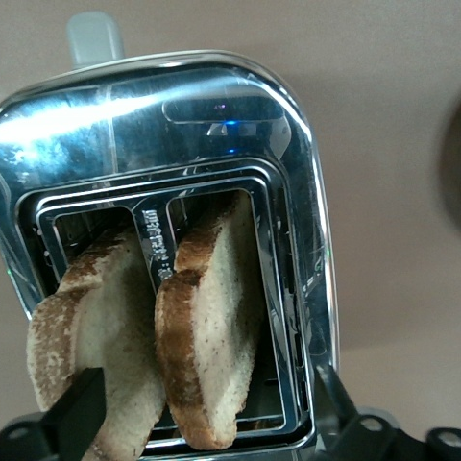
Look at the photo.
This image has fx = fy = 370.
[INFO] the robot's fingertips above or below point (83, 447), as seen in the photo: above
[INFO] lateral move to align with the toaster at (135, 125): left 2.8 centimeters
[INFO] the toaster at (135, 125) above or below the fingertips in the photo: above
